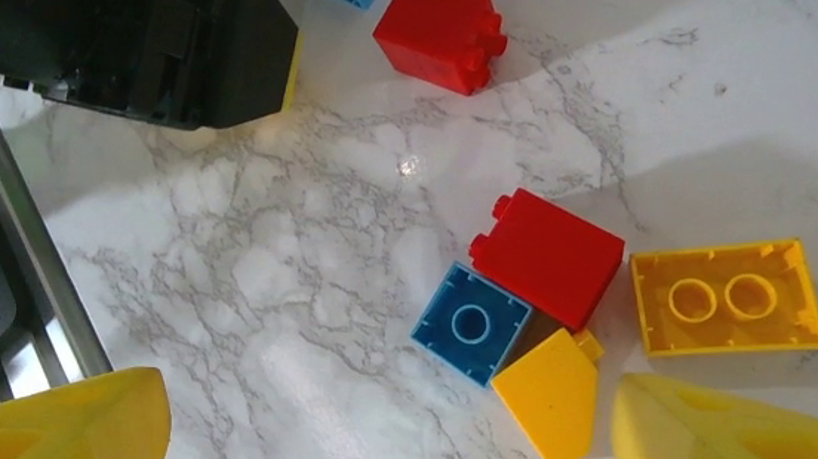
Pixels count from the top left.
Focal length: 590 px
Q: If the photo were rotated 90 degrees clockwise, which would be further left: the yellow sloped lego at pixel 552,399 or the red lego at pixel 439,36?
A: the yellow sloped lego
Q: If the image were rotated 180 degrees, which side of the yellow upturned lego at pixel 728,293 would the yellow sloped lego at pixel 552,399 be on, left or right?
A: right
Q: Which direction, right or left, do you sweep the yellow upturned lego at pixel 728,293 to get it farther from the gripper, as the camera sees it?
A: right
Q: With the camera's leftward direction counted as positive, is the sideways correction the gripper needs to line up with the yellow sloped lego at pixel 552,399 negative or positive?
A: negative
